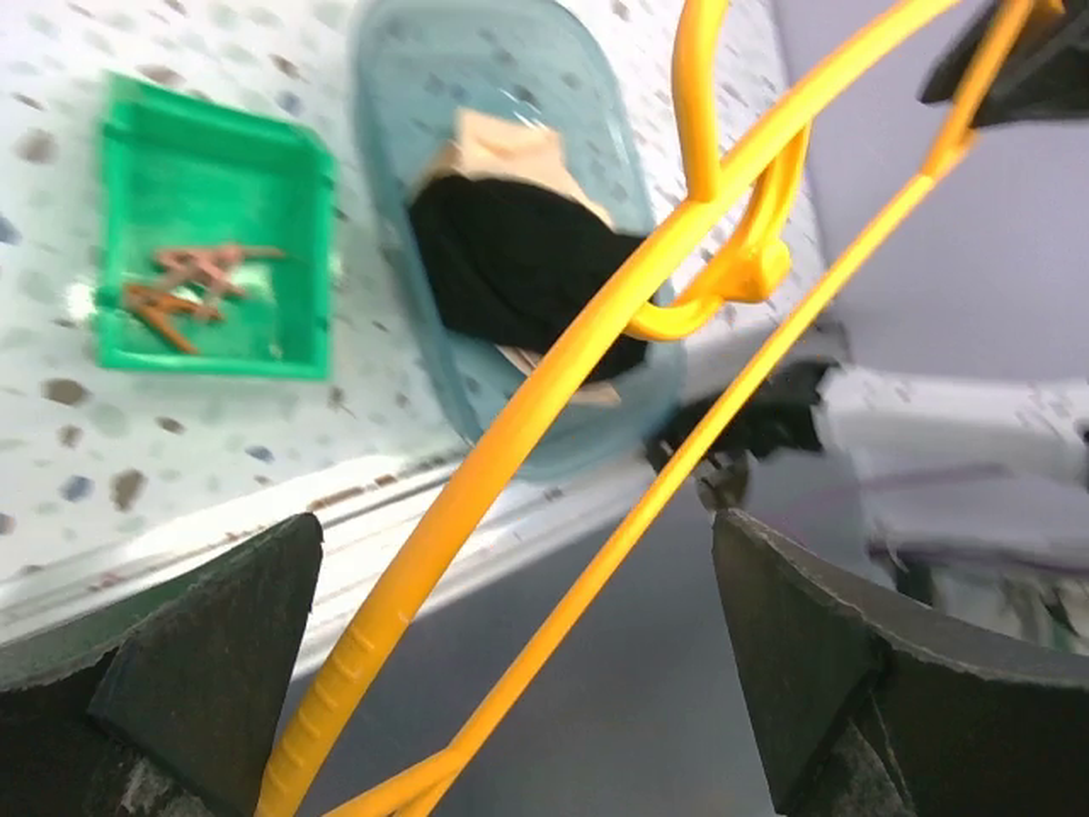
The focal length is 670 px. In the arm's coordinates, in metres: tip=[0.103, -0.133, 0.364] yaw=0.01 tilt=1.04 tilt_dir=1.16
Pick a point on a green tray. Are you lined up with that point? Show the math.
Green tray: at (198, 174)
Spot straight below the gripper: (231, 476)
Gap right in the picture ~ -0.028 m
Gap up in the picture ~ 0.199 m
Picture right, in the arm's axes = (cos(yaw), sin(yaw)) = (cos(0.01), sin(0.01)) = (1.000, 0.010)
Picture up, in the arm's axes = (-sin(yaw), cos(yaw)) = (-0.010, 1.000)
Move = gap right * picture right + gap up * picture up = -0.028 * (1.000, 0.010) + 0.199 * (-0.010, 1.000) = (-0.030, 0.199) m
Target = tip + move = (0.103, -0.133) + (-0.030, 0.199) = (0.073, 0.066) m
Distance to move = sqrt((-0.030)**2 + 0.199**2) = 0.201 m
Lined up (within 0.02 m)? 0.201 >= 0.02, so no
